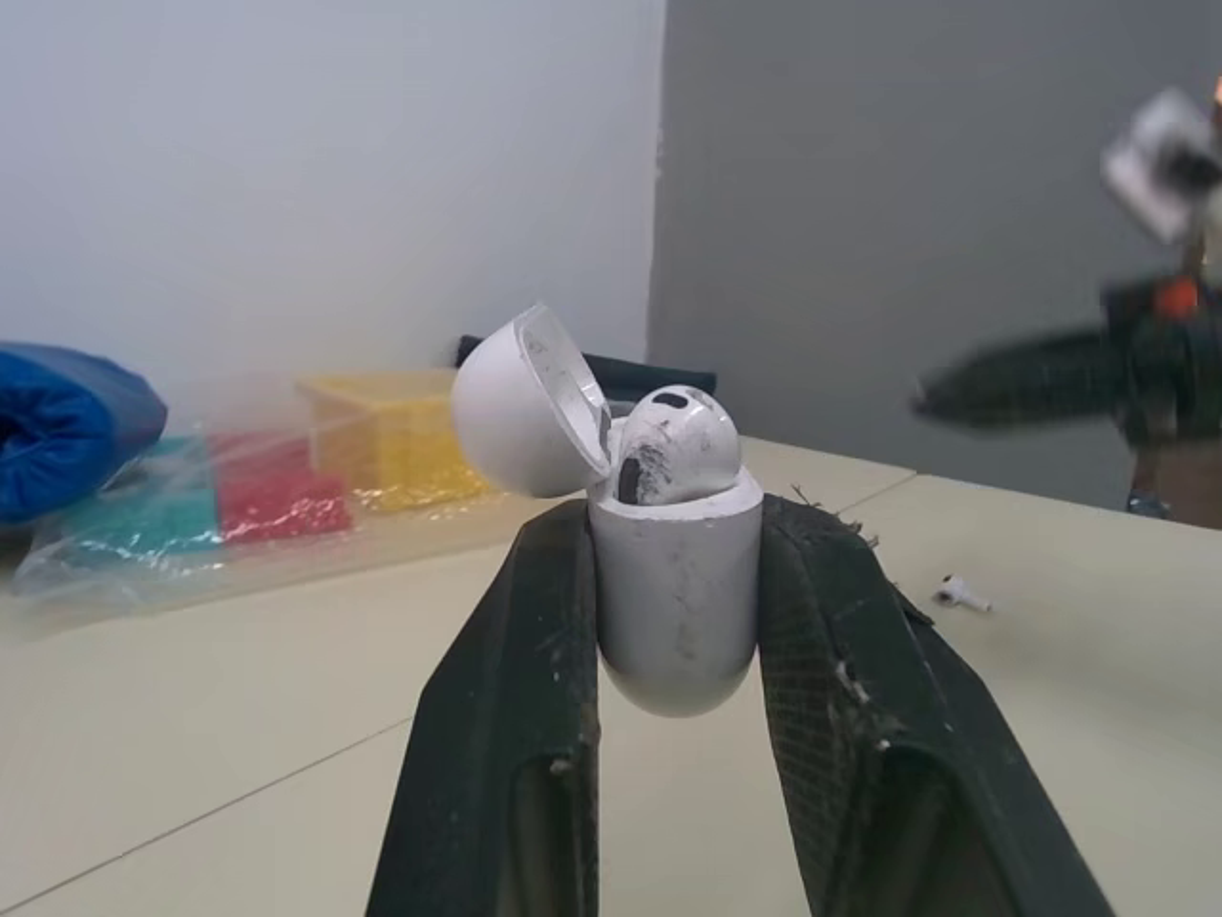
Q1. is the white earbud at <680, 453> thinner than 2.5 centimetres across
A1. Yes.

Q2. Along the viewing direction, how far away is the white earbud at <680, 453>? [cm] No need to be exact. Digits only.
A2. 8

